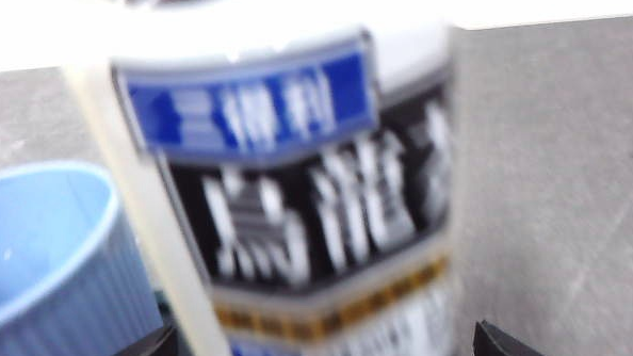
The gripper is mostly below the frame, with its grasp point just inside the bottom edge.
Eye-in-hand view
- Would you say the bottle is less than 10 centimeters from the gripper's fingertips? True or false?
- true
